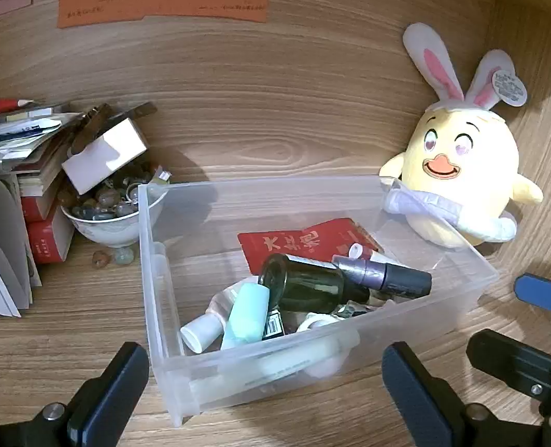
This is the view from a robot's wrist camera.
Give me the range from the camera to the black cap located at (410, 282). Measure in cm.
24.8
Please tell me the depth of the point at (127, 350) as seen from the camera. Measure in cm.
9.3
Estimate the distance between the camera and the white box located at (106, 158). Measure in cm.
23.9
Say which is nearer to the lens: the yellow bunny-eared plush located at (458, 173) or the teal tube located at (248, 313).
teal tube
Please report the distance between the lens and the dark green bottle located at (313, 282). Measure in cm.
22.4
